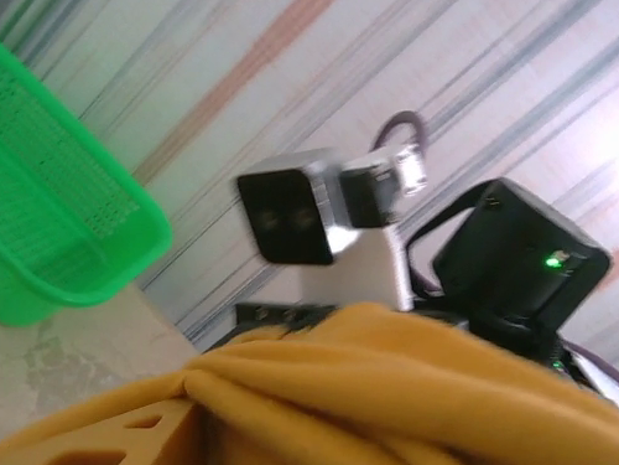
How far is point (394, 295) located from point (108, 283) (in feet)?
1.229

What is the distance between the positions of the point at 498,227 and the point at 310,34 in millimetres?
483

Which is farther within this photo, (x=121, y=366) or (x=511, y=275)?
(x=121, y=366)

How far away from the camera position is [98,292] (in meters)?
0.463

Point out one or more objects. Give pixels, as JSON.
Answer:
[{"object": "cloth", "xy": [420, 414]}]

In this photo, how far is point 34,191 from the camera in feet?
2.045

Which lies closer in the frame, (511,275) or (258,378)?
(258,378)

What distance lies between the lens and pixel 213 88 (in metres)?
0.661

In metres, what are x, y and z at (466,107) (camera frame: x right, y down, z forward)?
(0.203, -0.162, 0.624)

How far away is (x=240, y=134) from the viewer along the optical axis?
67.2 centimetres

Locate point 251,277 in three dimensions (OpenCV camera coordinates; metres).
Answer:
(-0.085, 0.066, 0.720)

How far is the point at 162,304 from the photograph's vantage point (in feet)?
2.456

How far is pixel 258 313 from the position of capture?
211mm

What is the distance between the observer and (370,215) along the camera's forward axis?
18.4 centimetres

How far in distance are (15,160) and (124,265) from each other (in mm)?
220

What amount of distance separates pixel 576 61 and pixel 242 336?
0.598 metres

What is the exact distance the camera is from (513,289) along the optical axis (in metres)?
0.227
